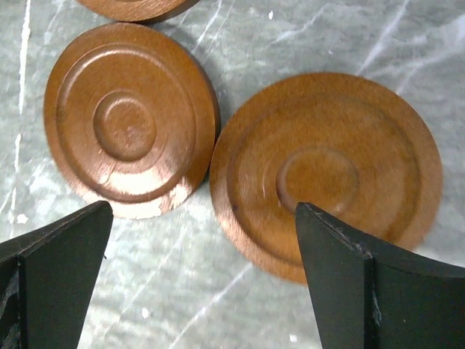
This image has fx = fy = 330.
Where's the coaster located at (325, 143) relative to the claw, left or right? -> right
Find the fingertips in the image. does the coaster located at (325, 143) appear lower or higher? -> higher
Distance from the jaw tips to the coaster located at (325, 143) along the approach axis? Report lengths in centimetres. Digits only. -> 2.9
